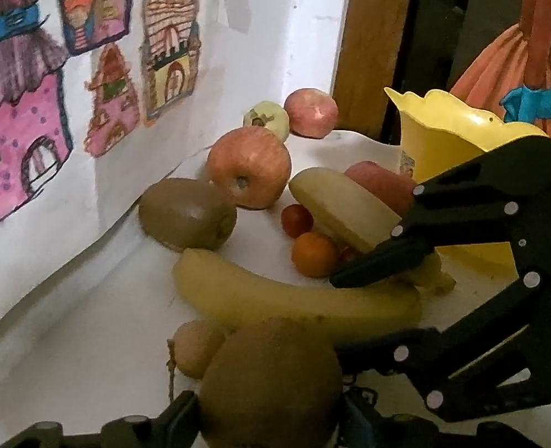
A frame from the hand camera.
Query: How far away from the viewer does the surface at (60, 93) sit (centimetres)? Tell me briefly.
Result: 16.4 cm from the camera.
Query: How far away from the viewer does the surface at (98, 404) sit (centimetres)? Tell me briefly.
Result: 16.2 cm from the camera.
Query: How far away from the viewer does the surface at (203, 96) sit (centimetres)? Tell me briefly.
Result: 32.2 cm from the camera.
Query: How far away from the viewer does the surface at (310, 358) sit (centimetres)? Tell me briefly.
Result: 14.3 cm from the camera.
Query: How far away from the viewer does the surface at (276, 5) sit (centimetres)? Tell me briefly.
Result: 43.5 cm from the camera.
